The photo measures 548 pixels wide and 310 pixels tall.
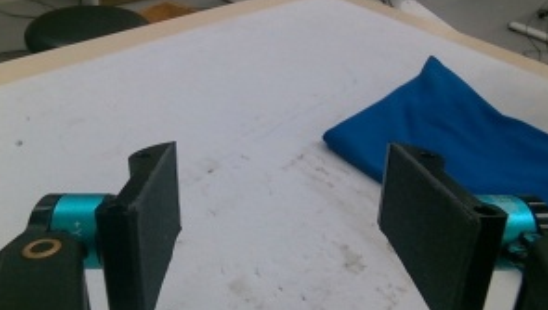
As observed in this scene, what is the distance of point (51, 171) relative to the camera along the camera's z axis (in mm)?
280

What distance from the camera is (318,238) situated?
0.874 ft

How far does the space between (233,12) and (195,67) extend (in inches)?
6.72

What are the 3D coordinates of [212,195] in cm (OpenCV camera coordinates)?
(-4.4, 2.9, 28.4)

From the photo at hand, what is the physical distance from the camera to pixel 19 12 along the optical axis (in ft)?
6.53

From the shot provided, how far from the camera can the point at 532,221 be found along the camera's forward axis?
83 millimetres

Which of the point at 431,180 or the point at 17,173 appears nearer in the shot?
the point at 431,180

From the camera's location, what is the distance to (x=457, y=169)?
340 mm

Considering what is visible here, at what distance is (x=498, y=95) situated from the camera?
1.517 feet

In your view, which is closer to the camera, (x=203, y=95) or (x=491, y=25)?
(x=203, y=95)

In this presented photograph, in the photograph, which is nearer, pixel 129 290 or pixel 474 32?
pixel 129 290

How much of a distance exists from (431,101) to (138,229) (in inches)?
14.92

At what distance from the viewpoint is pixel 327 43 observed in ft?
1.68

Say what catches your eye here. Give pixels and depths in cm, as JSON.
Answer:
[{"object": "cloth", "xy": [502, 149], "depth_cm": 36.9}]

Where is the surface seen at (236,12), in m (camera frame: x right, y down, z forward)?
(-0.052, -0.196, 0.557)

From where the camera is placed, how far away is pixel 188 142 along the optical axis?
12.87 inches

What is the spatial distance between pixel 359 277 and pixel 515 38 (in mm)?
2838

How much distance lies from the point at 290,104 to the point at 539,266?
32.9 centimetres
